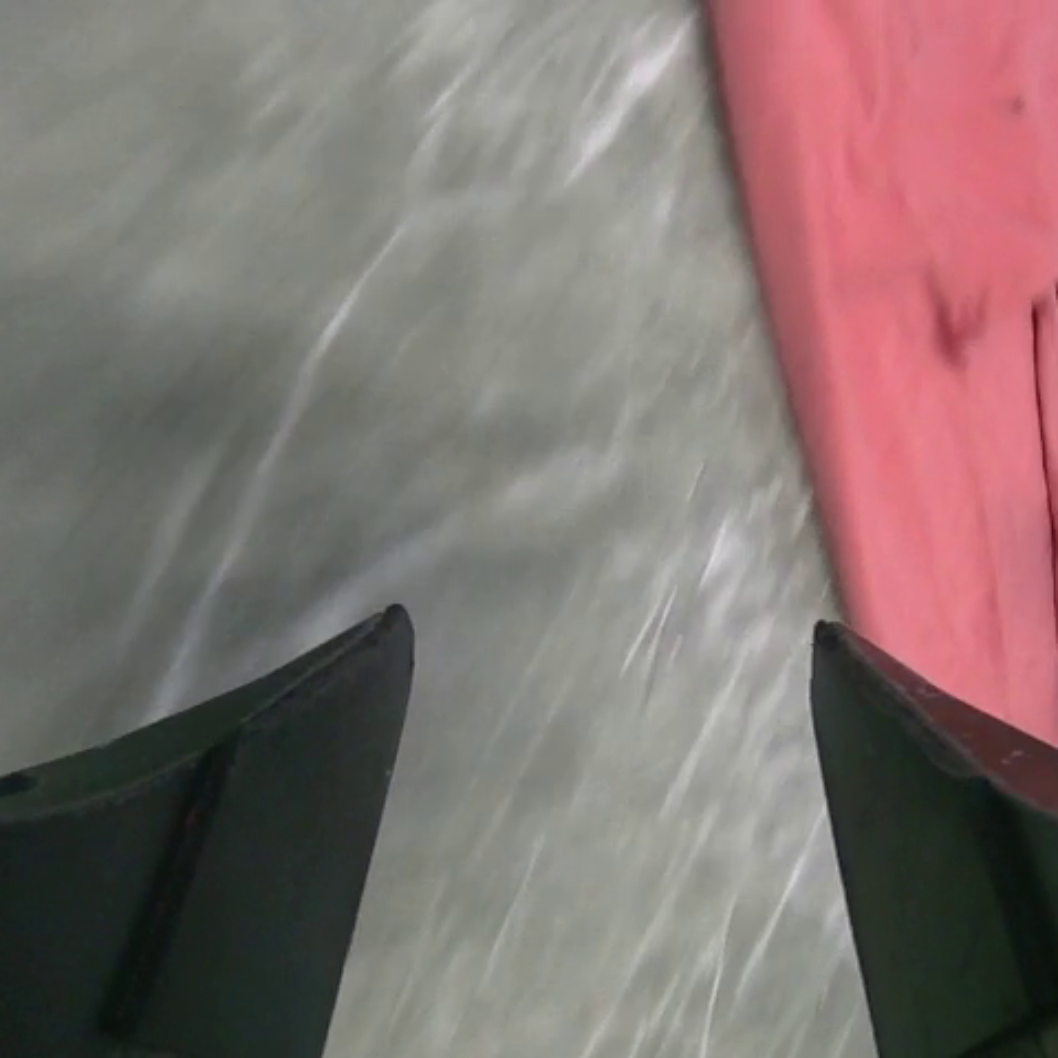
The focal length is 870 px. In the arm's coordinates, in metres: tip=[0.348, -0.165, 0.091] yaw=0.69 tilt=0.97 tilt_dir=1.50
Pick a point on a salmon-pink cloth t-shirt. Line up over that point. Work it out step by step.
Salmon-pink cloth t-shirt: pixel (926, 153)
Where the gripper would land: (387, 551)
Offset right in the picture ≈ 0.201 m
Offset up in the picture ≈ 0.112 m
Picture right, in the arm's axes = (cos(yaw), sin(yaw)) = (cos(0.69), sin(0.69)) = (0.771, 0.637)
Picture up, in the arm's axes = (-sin(yaw), cos(yaw)) = (-0.637, 0.771)
Move = offset right × picture right + offset up × picture up = 0.201 × (0.771, 0.637) + 0.112 × (-0.637, 0.771) = (0.084, 0.214) m
Goal = tip + move = (0.348, -0.165) + (0.084, 0.214) = (0.432, 0.049) m
Distance to move = √(0.084² + 0.214²) = 0.230 m
Lined up already (within 0.02 m)? 0.230 ≥ 0.02, so no
